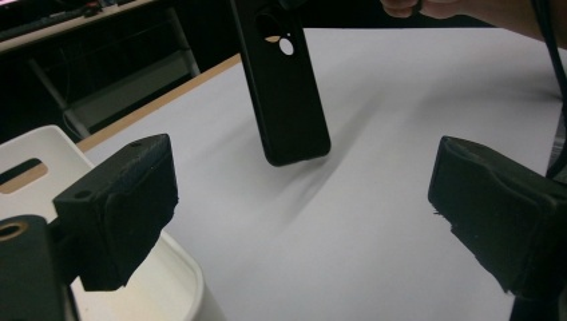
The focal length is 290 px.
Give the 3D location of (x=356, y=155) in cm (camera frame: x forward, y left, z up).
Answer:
(29.9, -7.7, 0.4)

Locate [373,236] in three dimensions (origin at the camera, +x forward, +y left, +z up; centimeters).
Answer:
(22.2, -7.1, -5.9)

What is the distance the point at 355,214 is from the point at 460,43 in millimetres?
391

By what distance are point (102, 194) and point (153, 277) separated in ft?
0.572

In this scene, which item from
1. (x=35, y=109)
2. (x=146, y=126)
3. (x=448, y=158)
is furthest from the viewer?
(x=35, y=109)

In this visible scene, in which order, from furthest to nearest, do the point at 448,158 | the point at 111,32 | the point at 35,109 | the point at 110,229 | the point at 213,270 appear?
1. the point at 111,32
2. the point at 35,109
3. the point at 213,270
4. the point at 448,158
5. the point at 110,229

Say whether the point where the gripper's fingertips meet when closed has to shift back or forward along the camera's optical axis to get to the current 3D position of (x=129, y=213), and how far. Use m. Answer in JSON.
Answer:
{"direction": "back", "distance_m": 0.041}

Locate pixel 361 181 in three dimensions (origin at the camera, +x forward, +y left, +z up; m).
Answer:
(0.270, -0.074, -0.020)

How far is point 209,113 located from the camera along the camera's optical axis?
1.460ft

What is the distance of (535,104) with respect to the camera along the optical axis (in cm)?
30.4

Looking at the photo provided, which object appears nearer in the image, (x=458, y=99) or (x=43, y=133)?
(x=43, y=133)

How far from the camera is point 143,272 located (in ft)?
0.718

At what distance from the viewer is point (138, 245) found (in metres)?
0.075

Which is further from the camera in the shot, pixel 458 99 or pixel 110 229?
pixel 458 99

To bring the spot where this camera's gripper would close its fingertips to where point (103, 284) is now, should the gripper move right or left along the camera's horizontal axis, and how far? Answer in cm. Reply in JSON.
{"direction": "left", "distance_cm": 5.3}

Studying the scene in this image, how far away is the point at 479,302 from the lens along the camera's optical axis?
0.172 meters

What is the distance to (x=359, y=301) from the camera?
0.187 metres

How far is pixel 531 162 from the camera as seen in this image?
0.246 metres

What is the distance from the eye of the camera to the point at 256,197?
281mm

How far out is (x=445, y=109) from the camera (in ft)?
1.086

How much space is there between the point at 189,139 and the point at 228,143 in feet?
0.209

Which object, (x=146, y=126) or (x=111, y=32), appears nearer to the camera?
(x=146, y=126)

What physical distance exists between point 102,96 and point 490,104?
70.41 inches

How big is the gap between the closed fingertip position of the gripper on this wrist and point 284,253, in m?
0.132

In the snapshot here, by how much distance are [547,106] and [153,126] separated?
498mm

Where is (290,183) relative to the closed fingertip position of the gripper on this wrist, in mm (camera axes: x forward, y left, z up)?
(173, 2, -17)
